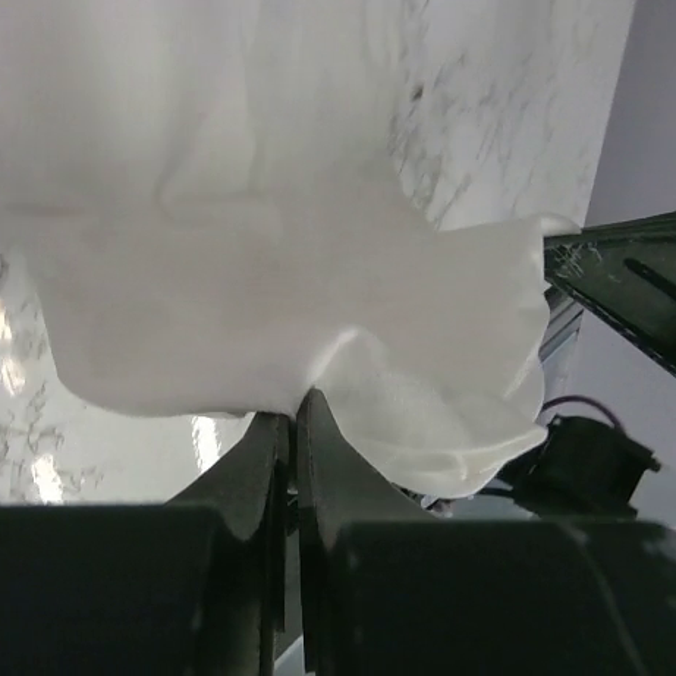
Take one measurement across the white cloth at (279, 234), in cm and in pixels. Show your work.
True size ≈ 19.1 cm
Opposite edges: (9, 234), (541, 234)
Size in pixels = 541 − 9 = 532 px
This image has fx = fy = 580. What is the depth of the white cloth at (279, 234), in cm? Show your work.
Depth = focal length × true size ÷ size in pixels = 580 × 19.1 ÷ 532 = 20.8 cm
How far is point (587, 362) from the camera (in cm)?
77.4
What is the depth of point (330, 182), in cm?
26.6
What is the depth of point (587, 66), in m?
0.49
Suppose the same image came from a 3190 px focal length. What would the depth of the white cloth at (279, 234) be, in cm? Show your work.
Depth = focal length × true size ÷ size in pixels = 3190 × 19.1 ÷ 532 = 114.5 cm
